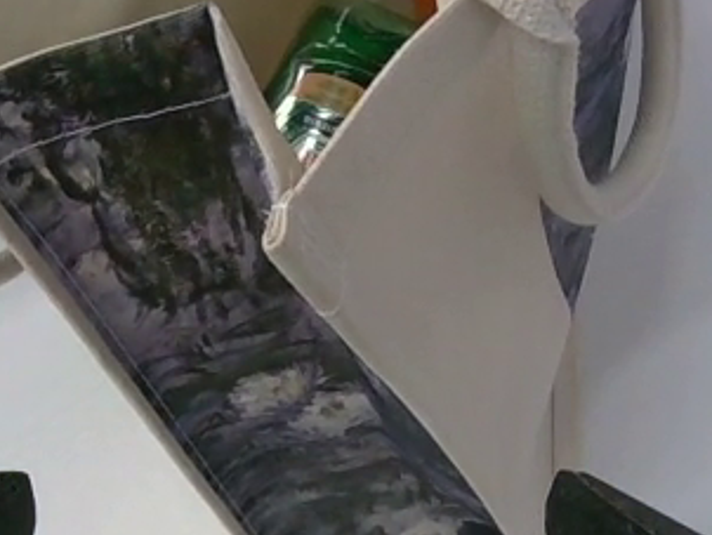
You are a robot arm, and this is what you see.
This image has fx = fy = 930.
I want to know how far the point at x=64, y=10 is from the point at x=534, y=227.
Options: 5.1 inches | 3.1 inches | 8.3 inches
8.3 inches
How much distance separates the camera from the point at x=512, y=349?
Options: 6.0 inches | 23.9 inches | 3.0 inches | 12.0 inches
12.0 inches
Along the viewing direction, how far away is the point at x=64, y=10?
Options: 8.2 inches | 14.7 inches | 26.3 inches
14.7 inches
Determine whether the point at x=90, y=10 is located at a distance greater than 30 inches from the camera.
Options: No | Yes
No
I want to know how far the point at x=534, y=227 is from the camera.
Options: 23.6 inches | 5.3 inches | 11.2 inches
11.2 inches
Tell me the distance from the camera to the point at x=691, y=437.
Options: 40.3 inches | 26.5 inches | 11.4 inches | 17.4 inches
17.4 inches
Tell me the distance from the viewpoint to the point at x=526, y=300.
Options: 17.1 inches | 12.0 inches
12.0 inches
